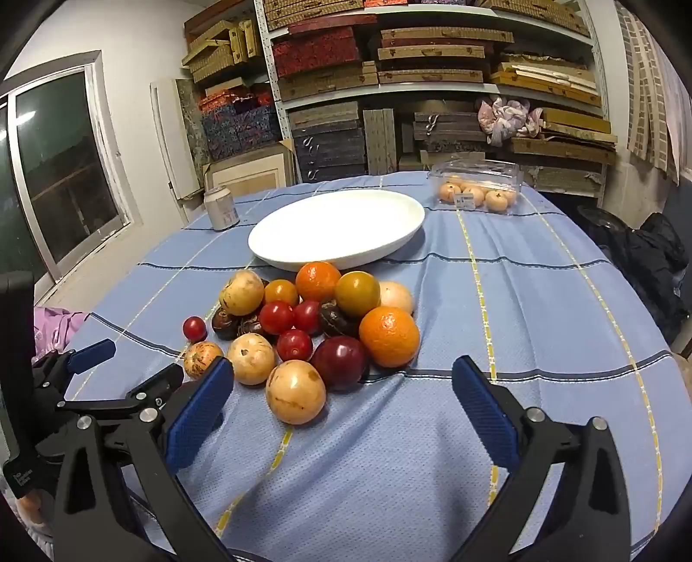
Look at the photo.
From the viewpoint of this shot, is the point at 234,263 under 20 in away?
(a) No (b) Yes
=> (b)
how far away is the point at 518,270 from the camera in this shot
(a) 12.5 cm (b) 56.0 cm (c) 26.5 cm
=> (c)
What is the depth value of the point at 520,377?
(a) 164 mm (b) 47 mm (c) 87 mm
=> (a)
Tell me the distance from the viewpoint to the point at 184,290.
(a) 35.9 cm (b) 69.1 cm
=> (a)
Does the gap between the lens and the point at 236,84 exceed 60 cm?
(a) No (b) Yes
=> (b)
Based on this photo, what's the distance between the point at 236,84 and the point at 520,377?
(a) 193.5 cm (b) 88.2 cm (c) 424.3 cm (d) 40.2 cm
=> (a)
